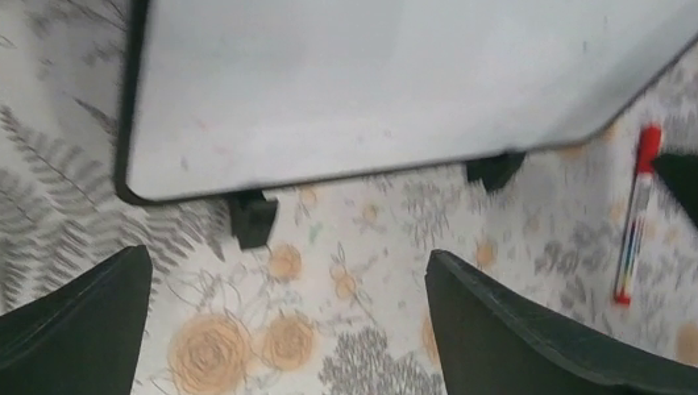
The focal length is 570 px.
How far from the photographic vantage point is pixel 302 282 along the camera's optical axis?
28.7cm

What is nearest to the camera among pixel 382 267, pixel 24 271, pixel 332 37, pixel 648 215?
pixel 332 37

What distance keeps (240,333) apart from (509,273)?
0.605ft

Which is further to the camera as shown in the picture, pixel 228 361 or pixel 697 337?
pixel 697 337

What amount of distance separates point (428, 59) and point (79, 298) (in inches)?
6.42

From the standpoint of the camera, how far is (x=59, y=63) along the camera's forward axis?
22.7cm

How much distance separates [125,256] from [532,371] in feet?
0.301

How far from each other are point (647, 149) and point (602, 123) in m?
0.122

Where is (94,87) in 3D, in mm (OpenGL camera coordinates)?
(-110, 47, -235)

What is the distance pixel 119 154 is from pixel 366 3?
3.87 inches

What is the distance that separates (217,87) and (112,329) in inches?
3.77

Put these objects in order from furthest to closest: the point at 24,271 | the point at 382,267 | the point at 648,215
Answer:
the point at 648,215
the point at 382,267
the point at 24,271

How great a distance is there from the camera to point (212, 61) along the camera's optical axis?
0.174 m

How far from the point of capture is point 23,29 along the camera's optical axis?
22.0 centimetres

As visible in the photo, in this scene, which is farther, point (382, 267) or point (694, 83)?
point (694, 83)

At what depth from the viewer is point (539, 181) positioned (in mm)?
390

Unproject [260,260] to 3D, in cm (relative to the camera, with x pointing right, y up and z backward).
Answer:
(-4.4, -3.0, -27.5)

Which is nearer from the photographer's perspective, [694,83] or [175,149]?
[175,149]

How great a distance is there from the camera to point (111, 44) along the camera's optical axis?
0.784 ft

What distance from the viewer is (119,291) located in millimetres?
117

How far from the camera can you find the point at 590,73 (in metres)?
0.292

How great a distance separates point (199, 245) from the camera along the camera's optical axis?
0.258 metres

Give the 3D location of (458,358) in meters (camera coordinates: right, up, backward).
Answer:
(0.023, -0.034, -0.123)
